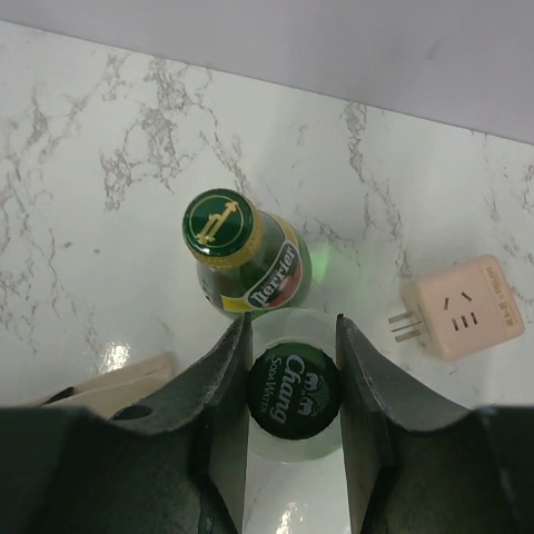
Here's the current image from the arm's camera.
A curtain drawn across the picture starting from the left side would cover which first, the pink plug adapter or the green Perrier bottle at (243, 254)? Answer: The green Perrier bottle
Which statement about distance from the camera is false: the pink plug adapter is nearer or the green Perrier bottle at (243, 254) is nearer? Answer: The pink plug adapter is nearer
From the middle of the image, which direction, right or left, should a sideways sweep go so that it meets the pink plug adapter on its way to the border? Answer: Right
